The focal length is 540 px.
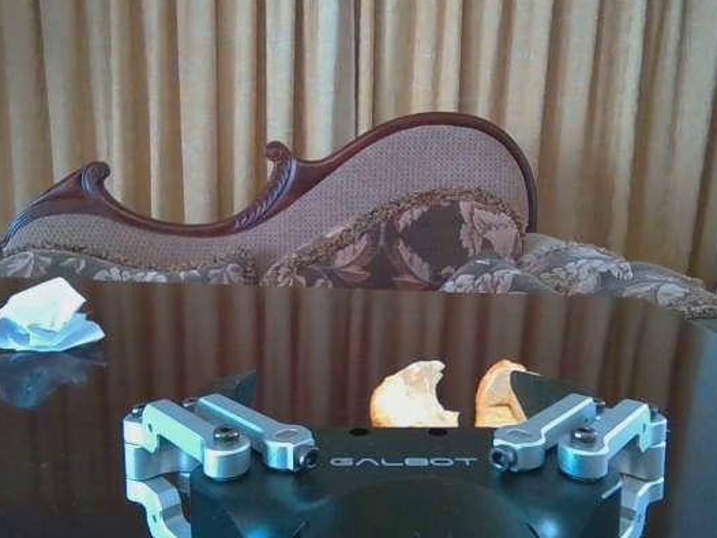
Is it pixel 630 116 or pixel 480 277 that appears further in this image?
pixel 630 116

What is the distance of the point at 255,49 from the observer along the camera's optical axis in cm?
203.8

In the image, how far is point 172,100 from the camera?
6.869 ft

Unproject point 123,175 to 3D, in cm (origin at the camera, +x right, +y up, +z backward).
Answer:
(-93.8, 37.6, -211.6)

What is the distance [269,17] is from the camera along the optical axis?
2.003m

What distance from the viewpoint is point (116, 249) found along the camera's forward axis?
1.591m

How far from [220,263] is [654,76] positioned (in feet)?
6.062

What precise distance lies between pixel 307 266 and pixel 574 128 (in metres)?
1.355

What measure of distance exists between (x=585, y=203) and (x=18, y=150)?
2322 mm

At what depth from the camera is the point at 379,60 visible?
81.42 inches

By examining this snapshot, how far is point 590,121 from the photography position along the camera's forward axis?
2136 mm

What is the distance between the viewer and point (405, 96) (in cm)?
213.8

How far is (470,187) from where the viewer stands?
55.12 inches

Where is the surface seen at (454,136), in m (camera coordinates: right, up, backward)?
(0.287, 0.395, -1.584)

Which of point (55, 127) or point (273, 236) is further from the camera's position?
point (55, 127)

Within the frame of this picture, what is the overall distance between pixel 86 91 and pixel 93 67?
9.9 cm

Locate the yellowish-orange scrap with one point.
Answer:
(409, 399)

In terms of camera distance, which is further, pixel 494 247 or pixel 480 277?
pixel 494 247
